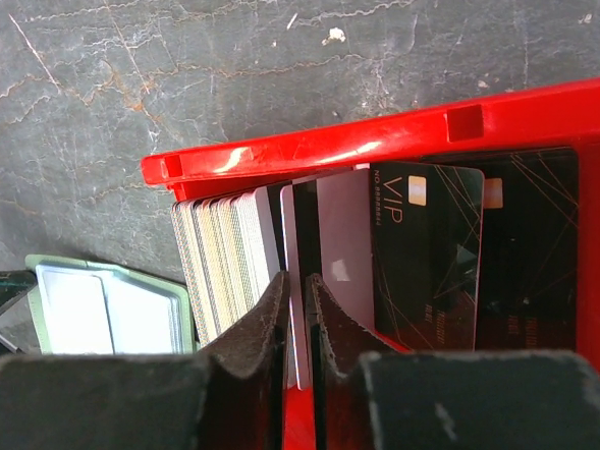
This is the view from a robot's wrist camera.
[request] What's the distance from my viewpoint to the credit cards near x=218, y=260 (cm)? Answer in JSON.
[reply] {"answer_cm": 15.3}
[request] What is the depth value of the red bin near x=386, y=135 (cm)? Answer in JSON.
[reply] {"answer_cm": 9.7}
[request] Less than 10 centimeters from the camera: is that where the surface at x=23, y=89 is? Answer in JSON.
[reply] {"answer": false}
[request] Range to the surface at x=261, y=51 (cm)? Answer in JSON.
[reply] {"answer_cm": 19.2}
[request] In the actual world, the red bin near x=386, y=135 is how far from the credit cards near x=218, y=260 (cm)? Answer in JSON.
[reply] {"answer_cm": 8.4}
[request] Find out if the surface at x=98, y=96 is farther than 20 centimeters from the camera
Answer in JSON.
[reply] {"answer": true}
